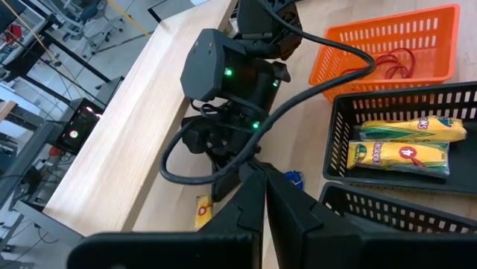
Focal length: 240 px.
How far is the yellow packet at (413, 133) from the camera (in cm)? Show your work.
True span ≈ 2.3 cm
Endpoints: (413, 120), (413, 141)
Span in the image = 141 - 120 = 21 px
Distance from the camera = focal length × true span / span in the image = 240 × 2.3 / 21 = 26.3 cm
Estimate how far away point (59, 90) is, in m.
3.07
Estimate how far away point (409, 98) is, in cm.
26.5
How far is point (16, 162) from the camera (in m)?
2.02
